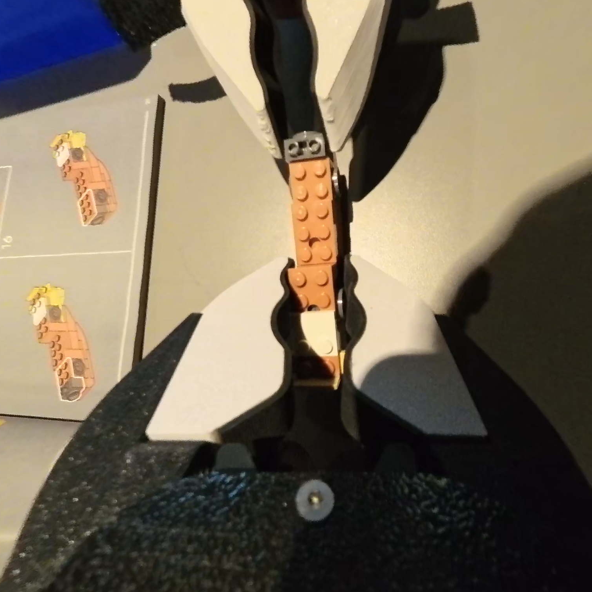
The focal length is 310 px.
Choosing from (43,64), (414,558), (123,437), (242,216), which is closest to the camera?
(414,558)

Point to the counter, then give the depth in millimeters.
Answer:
(533, 74), 130 millimeters

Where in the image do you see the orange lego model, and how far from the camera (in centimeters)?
[313, 224], 12.2 centimeters

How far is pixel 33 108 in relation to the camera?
218 mm

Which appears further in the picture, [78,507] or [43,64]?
[43,64]

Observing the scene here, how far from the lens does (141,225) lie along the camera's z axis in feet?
0.581

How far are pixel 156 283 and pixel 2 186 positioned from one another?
0.434ft

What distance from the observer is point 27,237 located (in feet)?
0.656

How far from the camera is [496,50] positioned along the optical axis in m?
0.136

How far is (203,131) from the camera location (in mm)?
178

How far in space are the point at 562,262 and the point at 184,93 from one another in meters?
0.212

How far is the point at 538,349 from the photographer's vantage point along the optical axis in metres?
0.119

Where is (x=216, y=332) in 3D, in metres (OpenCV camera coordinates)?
(-0.021, 0.010, 0.089)

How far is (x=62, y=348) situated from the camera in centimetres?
18.1

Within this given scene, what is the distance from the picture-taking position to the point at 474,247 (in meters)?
0.130

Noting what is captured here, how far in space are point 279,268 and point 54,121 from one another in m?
0.199

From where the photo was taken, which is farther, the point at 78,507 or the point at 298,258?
the point at 298,258

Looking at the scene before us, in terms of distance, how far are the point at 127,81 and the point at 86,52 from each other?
4.1 centimetres

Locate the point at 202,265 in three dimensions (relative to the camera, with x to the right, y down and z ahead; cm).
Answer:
(-4.8, -1.6, 16.8)
